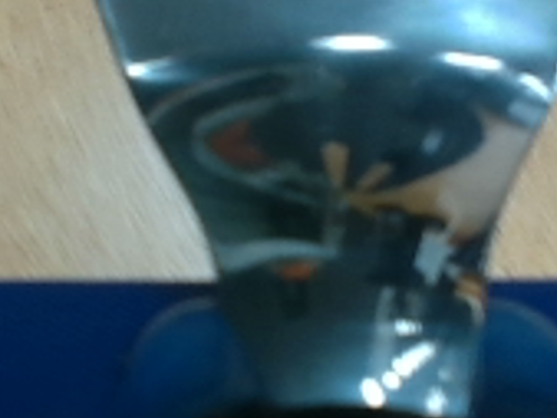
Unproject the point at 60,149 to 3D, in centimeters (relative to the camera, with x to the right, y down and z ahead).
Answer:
(-7.0, -1.9, 32.4)

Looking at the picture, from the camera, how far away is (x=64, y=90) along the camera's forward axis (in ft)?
1.049

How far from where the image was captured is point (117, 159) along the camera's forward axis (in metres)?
0.323

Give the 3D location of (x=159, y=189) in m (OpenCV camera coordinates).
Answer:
(-0.038, -0.006, 0.323)

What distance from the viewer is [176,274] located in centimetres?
32.9

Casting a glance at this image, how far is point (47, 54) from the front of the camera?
0.318m

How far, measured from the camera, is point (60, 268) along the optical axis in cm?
33.2

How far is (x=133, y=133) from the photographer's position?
32.0 centimetres

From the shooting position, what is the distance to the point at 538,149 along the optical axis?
309 mm

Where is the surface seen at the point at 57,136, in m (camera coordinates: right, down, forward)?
(-0.071, -0.023, 0.323)

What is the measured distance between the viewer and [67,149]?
0.324m

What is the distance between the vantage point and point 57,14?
1.034 ft
